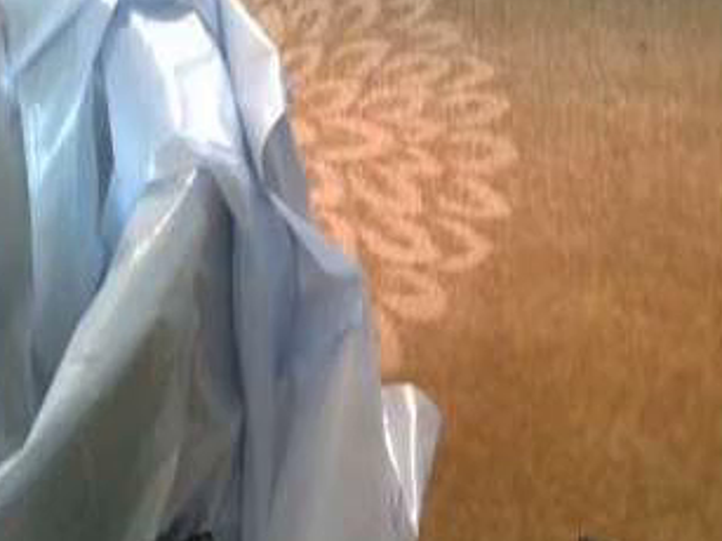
less depth (the spot at pixel (626, 445) vs the spot at pixel (398, 116)): the spot at pixel (626, 445)
camera-to-spot at pixel (365, 139) distance: 62 centimeters
the spot at pixel (546, 147) depth estimate: 62 centimeters
the spot at pixel (497, 419) distance to camera: 48 centimeters
